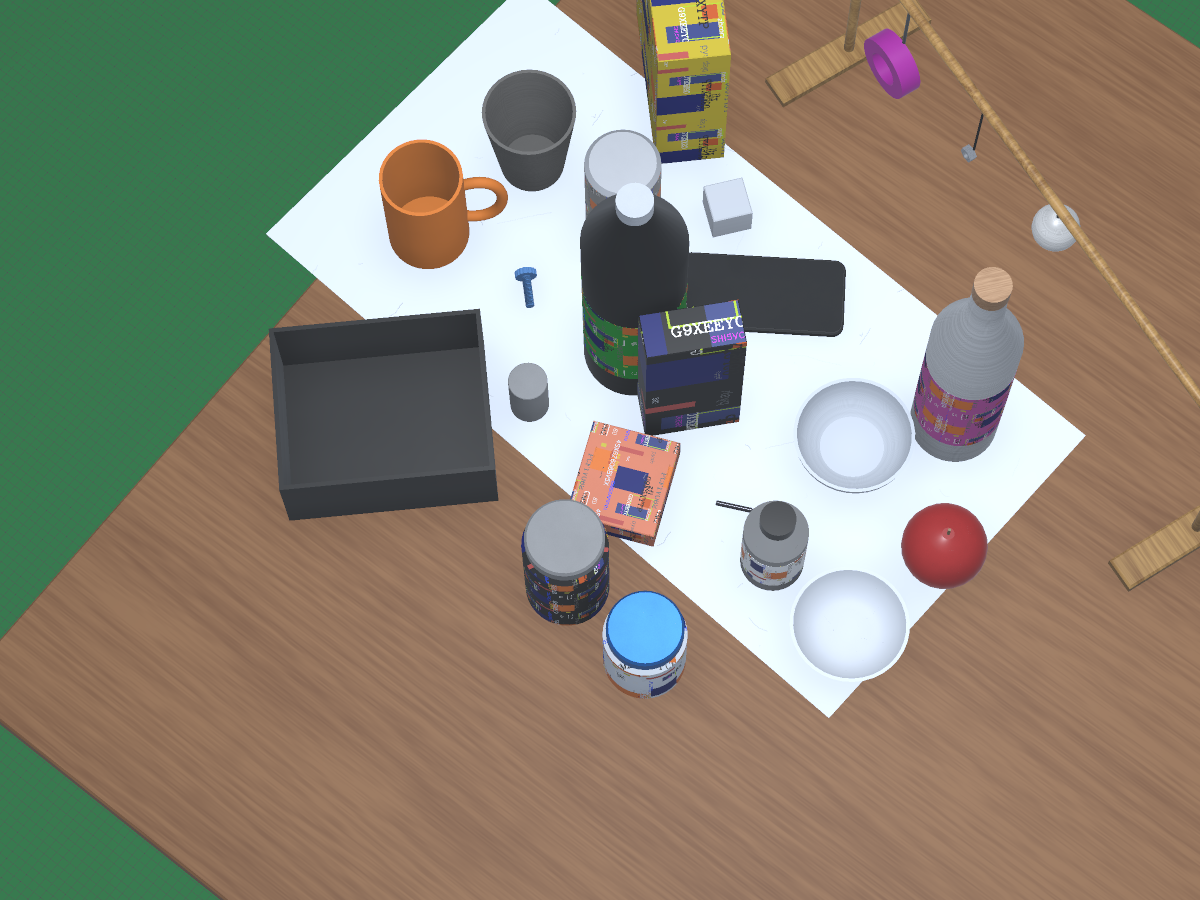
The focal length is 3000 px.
the bottle seen at [774, 545] depth value ... 8 ft
distance camera to the bin seen at [382, 414] ... 9 ft
depth reading for the bowl seen at [854, 435] ... 9 ft
viewer distance to the phone seen at [772, 291] ... 9 ft
lens-to-point at [651, 593] distance ... 8 ft
the point at [701, 880] camera distance ... 8 ft
the point at [872, 123] depth from viewpoint ... 9 ft
